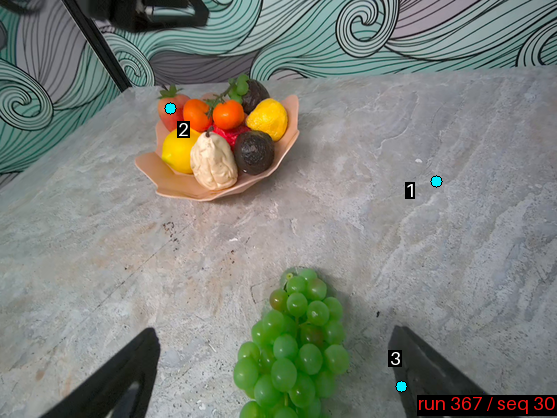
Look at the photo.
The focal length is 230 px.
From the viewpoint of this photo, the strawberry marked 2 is 0.36 m away.
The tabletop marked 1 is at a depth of 0.30 m.
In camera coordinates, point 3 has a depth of 0.09 m.
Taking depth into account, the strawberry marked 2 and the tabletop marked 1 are 0.39 m apart.
